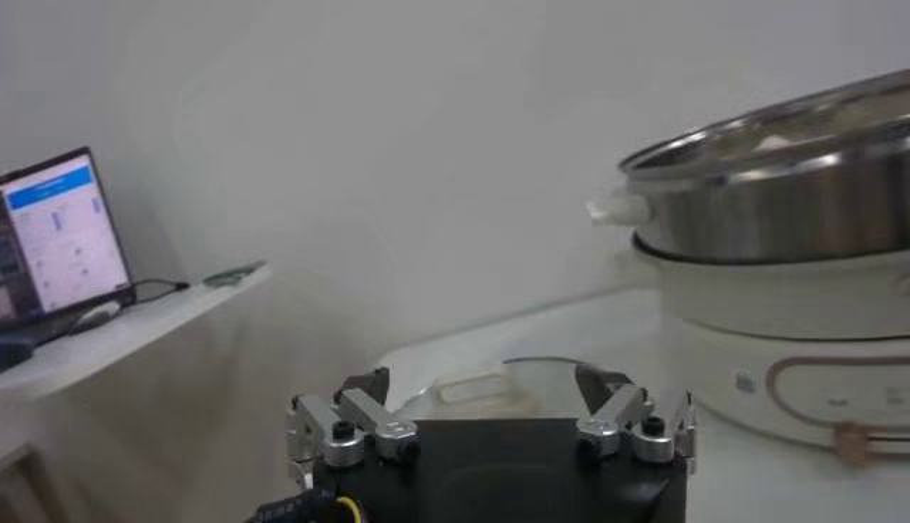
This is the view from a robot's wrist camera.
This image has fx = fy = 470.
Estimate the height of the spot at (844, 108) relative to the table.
20 cm.

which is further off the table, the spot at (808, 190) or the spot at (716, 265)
The spot at (808, 190).

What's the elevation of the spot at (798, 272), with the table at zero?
14 cm.

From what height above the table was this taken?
28 cm.

